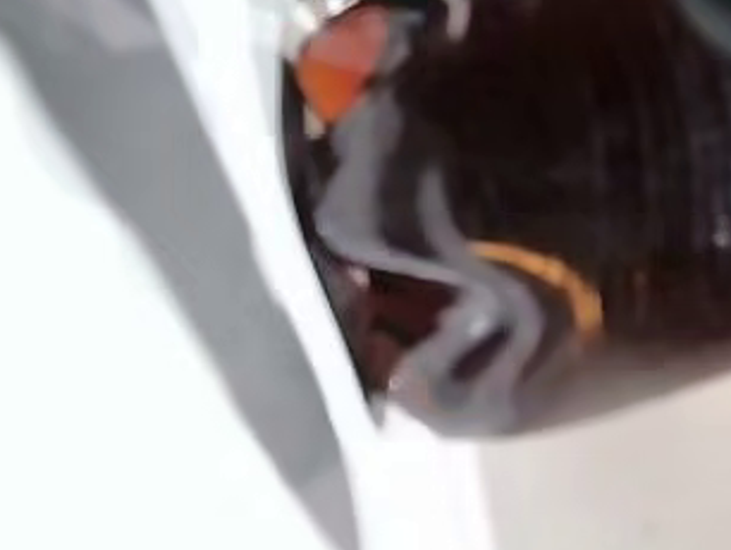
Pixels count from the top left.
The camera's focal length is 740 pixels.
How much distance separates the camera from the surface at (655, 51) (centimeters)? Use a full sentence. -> The surface at (655, 51) has a depth from the camera of 9.4 centimeters.
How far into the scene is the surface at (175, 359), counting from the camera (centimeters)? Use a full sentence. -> The estimated depth of the surface at (175, 359) from the camera is 9.0 centimeters.
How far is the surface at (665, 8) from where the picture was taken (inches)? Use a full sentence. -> In this image, the depth of the surface at (665, 8) is roughly 3.7 inches.
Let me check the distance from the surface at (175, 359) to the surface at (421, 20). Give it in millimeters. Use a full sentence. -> The vector from the surface at (175, 359) to the surface at (421, 20) has a length of 56 millimeters.
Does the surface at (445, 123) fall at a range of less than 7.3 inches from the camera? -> yes
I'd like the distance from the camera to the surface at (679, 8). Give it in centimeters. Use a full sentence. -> The z-distance from the camera to the surface at (679, 8) is 9.3 centimeters.
